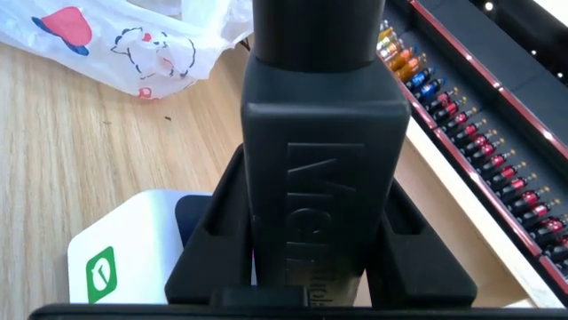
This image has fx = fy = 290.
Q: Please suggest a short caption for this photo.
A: Gripper holding a black bottle
Q: Is it the spot at (211, 19) or the bottle at pixel (319, 169) that's closer to the camera?
A: It's the bottle at pixel (319, 169).
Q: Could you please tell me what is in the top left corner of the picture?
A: A white plastic bag with cartoon prints
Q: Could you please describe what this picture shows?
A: A black gripper holds a dark bottle labelled "Men" above a light wooden surface, with a white device and a printed plastic bag on the left and rows of small bottles on a dark rack at the right.
